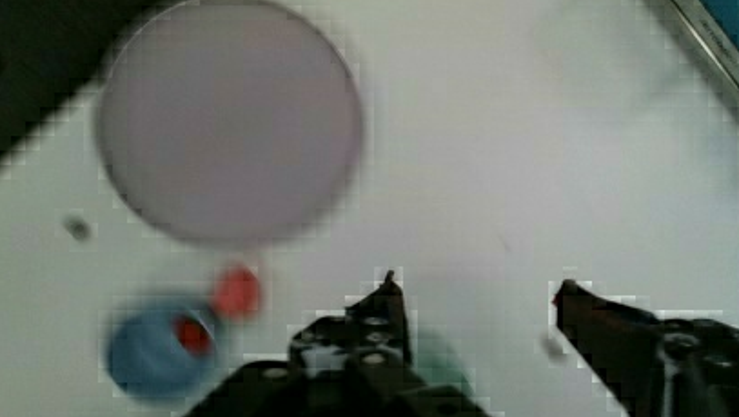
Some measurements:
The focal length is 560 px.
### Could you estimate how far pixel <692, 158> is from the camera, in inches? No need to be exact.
21 inches

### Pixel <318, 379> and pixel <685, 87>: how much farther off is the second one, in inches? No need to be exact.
17 inches

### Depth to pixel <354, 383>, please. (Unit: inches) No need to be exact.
4 inches

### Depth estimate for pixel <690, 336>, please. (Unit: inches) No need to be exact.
5 inches

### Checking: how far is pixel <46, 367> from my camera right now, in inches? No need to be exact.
21 inches

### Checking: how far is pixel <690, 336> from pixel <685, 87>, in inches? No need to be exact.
20 inches

